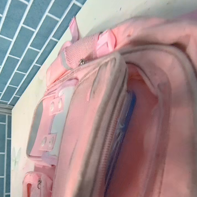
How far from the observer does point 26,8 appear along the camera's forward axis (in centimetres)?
49.0

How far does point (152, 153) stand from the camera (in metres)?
0.15

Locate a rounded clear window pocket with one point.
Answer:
[39, 129]

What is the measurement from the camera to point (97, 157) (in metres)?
0.13

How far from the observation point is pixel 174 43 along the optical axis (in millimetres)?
166

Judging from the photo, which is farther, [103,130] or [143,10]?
[143,10]

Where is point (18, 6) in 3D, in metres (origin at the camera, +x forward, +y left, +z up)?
(0.483, 0.190, 0.199)

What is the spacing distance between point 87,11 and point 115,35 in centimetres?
20.8

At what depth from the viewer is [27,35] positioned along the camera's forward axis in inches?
21.98

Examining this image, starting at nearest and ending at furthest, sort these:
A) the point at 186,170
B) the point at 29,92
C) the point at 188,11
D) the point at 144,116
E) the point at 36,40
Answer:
the point at 186,170 < the point at 144,116 < the point at 188,11 < the point at 36,40 < the point at 29,92

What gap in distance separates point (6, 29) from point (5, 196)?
570 mm

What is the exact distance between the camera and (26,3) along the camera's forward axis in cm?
47.9

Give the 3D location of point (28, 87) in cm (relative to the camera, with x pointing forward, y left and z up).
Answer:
(68.4, 25.2, 3.1)

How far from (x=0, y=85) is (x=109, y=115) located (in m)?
0.70

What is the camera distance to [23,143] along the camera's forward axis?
62.8 cm

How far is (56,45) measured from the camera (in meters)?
0.54

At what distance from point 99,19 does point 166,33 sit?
0.826 ft

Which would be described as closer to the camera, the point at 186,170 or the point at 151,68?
the point at 186,170
